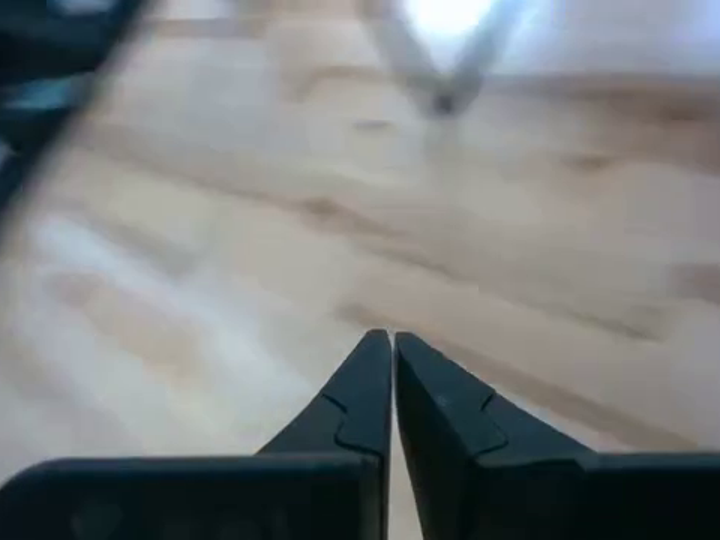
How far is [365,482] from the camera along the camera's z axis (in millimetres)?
34

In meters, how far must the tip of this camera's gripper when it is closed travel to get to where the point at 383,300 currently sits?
0.16

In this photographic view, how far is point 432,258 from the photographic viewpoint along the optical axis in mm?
266

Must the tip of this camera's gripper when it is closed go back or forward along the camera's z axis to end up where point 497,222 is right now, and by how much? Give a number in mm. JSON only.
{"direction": "forward", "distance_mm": 151}

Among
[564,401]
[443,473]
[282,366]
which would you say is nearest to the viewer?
[443,473]

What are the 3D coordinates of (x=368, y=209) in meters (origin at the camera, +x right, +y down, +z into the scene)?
(0.005, -0.036, 0.291)

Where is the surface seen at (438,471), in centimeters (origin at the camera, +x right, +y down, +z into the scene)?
(1.2, 3.1, 7.4)

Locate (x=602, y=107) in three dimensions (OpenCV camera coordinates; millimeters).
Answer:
(127, -85, 256)

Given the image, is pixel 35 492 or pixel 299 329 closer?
pixel 35 492

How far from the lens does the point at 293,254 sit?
0.30 m

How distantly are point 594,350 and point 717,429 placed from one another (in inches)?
2.06

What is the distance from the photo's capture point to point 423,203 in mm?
280

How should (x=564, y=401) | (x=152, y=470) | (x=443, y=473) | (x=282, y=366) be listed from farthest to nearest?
1. (x=282, y=366)
2. (x=564, y=401)
3. (x=443, y=473)
4. (x=152, y=470)

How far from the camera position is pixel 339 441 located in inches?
2.37

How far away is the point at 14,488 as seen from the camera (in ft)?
0.11

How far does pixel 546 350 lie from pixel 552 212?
0.237ft

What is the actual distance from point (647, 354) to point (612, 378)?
18 mm

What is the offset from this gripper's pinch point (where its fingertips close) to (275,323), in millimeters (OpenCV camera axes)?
(-59, 12, 176)

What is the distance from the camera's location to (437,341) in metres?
0.25

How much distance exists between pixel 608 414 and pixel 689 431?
2.9cm

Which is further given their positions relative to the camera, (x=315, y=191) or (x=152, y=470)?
(x=315, y=191)

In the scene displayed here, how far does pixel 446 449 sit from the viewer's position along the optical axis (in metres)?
0.07

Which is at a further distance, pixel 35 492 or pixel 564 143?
pixel 564 143

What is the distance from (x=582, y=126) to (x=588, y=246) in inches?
2.66

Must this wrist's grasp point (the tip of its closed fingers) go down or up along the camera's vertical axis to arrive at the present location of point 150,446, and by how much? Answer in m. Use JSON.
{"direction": "down", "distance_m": 0.083}

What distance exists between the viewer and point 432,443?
77mm

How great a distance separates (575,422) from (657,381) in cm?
3.8
